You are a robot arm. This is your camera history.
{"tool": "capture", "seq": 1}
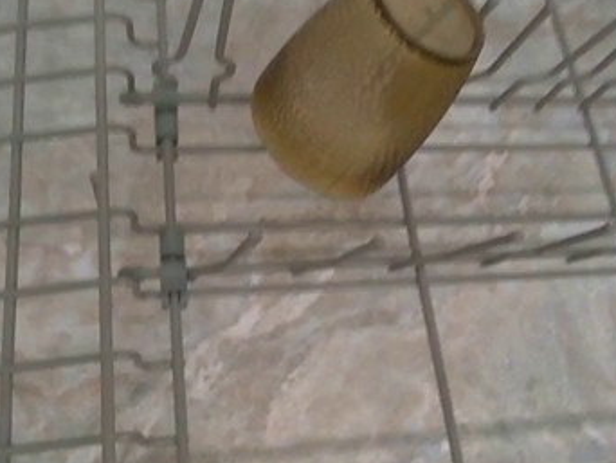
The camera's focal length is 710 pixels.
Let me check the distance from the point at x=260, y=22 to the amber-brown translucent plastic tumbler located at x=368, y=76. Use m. About 0.162 metres apart.
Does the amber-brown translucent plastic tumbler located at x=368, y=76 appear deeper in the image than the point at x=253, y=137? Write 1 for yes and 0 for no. 0
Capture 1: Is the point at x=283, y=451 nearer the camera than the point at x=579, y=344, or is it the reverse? Pretty sure it's the point at x=283, y=451.
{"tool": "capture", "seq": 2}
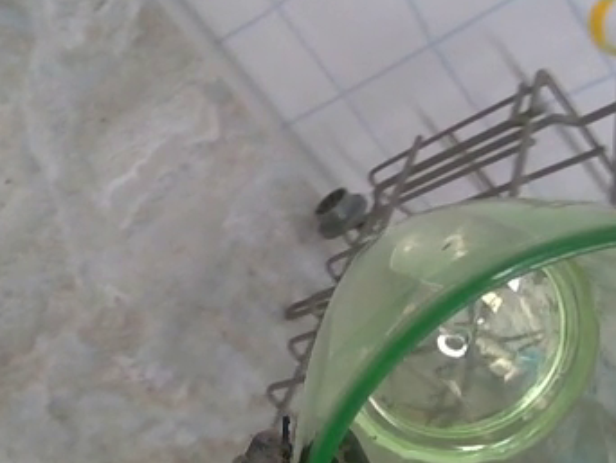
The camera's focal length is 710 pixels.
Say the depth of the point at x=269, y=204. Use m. I'd say 0.438 metres.
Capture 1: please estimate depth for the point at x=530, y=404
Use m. The camera is 0.336 metres from the point at x=530, y=404.
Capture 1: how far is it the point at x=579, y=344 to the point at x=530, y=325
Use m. ~0.027 metres
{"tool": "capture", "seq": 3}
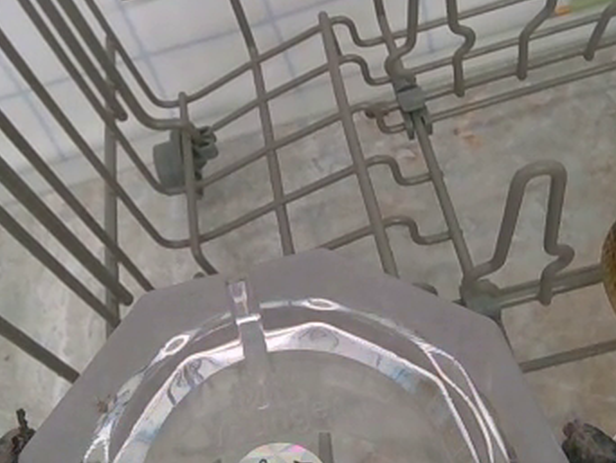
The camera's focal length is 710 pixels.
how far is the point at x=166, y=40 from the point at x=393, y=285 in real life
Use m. 0.309 metres or so.
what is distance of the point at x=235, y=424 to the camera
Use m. 0.094 metres or so.
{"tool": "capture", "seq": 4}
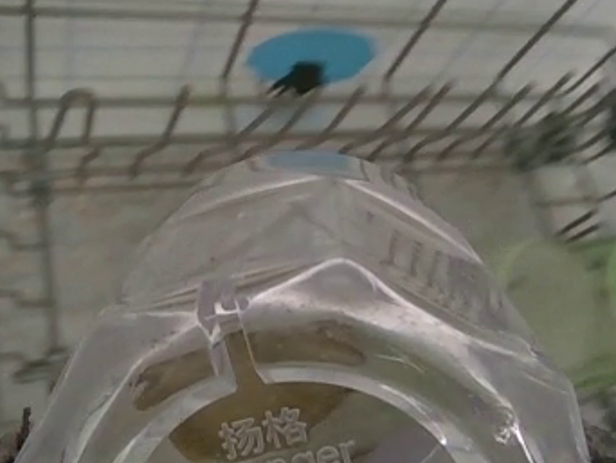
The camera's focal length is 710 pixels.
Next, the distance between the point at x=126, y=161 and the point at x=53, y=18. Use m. About 0.090 metres, straight-line.
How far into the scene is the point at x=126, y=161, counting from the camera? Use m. It's about 0.418 metres away.
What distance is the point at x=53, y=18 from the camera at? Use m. Close to 0.371 metres.
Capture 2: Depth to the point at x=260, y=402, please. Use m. Roughly 0.380 metres from the viewpoint.
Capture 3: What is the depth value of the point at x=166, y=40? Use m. Depth: 0.372 metres.
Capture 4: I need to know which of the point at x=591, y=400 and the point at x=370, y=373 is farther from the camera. The point at x=591, y=400 is further.
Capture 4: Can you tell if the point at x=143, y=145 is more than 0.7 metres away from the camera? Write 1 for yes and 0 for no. 0
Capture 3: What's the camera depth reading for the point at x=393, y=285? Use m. It's 0.097 metres away.
